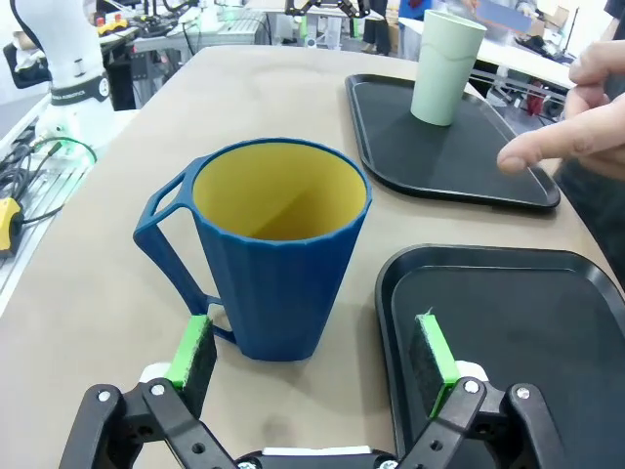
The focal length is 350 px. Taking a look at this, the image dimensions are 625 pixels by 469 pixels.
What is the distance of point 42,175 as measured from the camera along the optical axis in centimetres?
55.2

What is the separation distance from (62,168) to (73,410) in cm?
58.2

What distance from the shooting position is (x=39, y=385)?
0.176 m

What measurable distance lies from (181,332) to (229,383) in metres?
0.051

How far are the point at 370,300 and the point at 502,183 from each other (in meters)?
0.261

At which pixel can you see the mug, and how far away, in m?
[275,265], 0.130 m

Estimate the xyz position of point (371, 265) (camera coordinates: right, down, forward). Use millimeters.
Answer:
(47, 19, 281)

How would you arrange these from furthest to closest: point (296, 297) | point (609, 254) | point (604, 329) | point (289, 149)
point (609, 254)
point (604, 329)
point (289, 149)
point (296, 297)

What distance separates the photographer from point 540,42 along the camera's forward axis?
121.88 inches

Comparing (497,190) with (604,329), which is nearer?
(604,329)

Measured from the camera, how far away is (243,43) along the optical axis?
1.504 m

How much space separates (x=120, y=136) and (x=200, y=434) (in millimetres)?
444

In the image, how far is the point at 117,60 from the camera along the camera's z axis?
1797 millimetres

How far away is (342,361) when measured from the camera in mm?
218

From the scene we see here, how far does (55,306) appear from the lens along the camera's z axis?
0.224 meters

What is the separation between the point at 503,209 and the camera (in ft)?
1.159

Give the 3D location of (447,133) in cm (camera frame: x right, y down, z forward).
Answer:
(19.4, -15.6, 46.9)

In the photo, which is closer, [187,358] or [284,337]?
[187,358]
